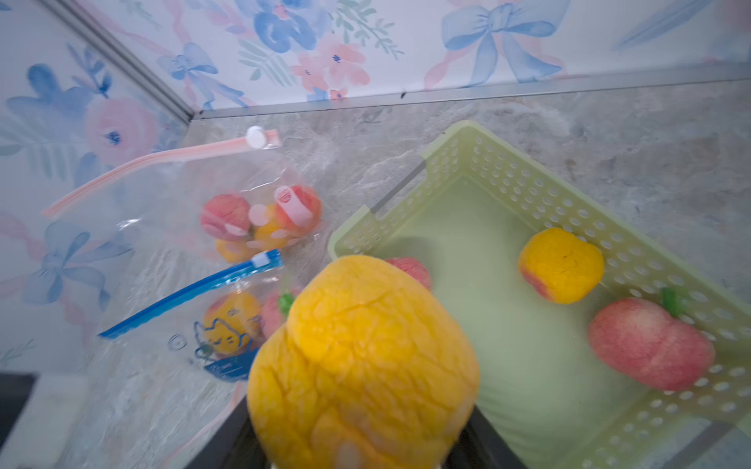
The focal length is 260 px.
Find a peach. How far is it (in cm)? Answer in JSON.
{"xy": [362, 366], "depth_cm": 6.2}
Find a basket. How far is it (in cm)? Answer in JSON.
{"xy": [528, 178], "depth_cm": 26.6}
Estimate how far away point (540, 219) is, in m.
0.283
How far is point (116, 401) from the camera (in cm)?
41.8
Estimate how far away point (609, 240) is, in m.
0.233
